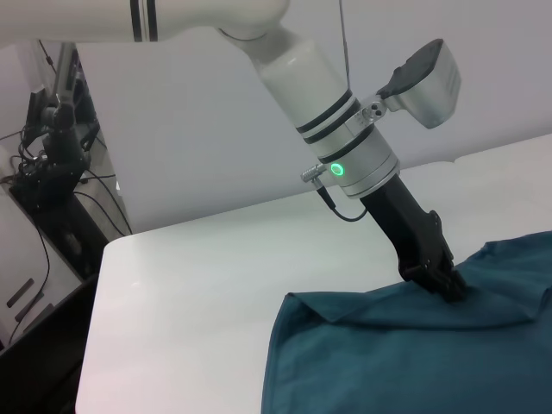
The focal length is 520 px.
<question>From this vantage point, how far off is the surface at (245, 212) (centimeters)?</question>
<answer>About 85.2 centimeters from the camera.</answer>
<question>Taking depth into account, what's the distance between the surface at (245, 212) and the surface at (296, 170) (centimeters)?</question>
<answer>About 11.4 centimeters.</answer>
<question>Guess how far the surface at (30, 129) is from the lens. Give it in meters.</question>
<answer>Looks like 1.640 meters.</answer>
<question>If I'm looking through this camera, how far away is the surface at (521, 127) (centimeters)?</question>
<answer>Looks like 93.7 centimeters.</answer>
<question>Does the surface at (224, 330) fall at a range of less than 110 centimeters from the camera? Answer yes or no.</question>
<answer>Yes.</answer>
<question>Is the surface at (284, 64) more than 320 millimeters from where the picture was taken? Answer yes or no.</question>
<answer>Yes.</answer>
